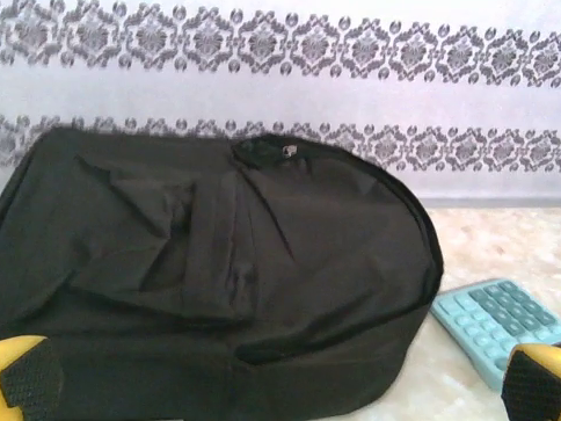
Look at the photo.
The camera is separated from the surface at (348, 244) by 41 centimetres.
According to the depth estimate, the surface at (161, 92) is 52 centimetres from the camera.
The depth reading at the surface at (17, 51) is 47 centimetres.
